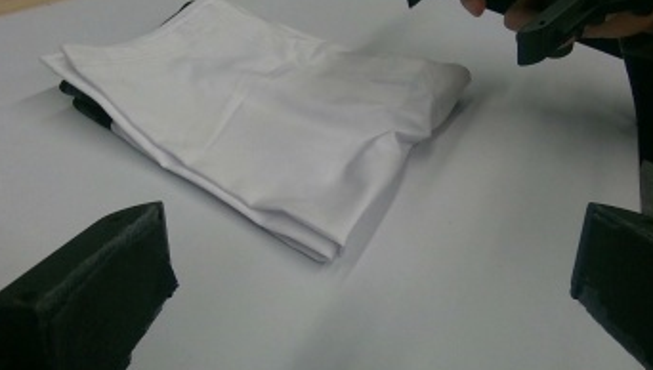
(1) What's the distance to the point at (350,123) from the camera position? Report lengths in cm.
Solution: 30.8 centimeters
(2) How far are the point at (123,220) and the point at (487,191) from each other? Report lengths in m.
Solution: 0.264 meters
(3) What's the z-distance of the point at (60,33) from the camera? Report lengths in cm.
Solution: 34.3 centimeters
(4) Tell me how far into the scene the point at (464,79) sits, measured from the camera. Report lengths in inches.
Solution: 14.2 inches
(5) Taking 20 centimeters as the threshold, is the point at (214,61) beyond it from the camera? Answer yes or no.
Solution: yes
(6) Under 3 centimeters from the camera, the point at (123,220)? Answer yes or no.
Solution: no
